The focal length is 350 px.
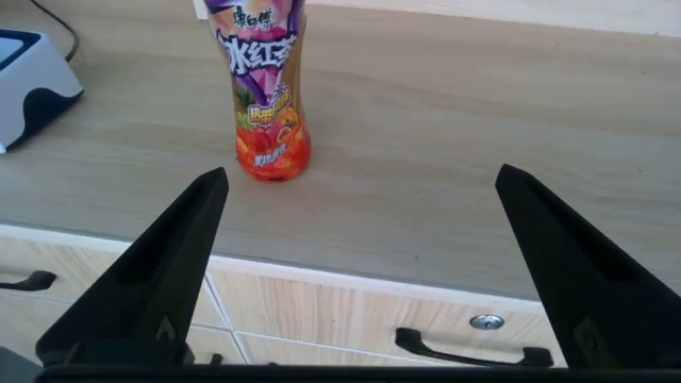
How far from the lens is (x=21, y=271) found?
0.35 m

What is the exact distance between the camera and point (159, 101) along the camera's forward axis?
388 millimetres

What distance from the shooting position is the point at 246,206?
0.29 meters

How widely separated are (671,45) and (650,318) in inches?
26.93

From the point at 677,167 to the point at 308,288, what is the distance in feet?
1.26

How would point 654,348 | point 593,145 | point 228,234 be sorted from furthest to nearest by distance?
point 593,145
point 228,234
point 654,348

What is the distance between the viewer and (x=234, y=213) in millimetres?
287

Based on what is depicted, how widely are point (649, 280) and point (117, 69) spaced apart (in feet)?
1.73

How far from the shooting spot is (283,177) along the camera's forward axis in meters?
0.30

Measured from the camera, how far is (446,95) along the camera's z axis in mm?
416

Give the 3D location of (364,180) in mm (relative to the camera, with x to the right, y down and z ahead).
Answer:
(24, -13, 317)

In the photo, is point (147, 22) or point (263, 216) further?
point (147, 22)

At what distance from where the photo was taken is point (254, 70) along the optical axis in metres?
0.23

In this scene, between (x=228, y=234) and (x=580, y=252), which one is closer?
(x=580, y=252)

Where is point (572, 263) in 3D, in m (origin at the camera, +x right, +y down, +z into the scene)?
(0.057, 0.017, 0.084)

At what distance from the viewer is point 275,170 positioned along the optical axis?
0.954 ft

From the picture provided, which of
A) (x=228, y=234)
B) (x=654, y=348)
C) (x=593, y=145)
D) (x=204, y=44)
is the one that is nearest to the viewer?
(x=654, y=348)

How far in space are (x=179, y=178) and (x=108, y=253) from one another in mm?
83

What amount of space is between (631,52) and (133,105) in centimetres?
67.6

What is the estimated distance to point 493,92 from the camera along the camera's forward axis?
16.71 inches

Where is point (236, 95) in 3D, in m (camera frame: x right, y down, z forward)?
(-0.073, -0.071, 0.248)

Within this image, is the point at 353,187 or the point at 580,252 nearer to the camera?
the point at 580,252

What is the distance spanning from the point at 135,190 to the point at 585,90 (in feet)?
1.71
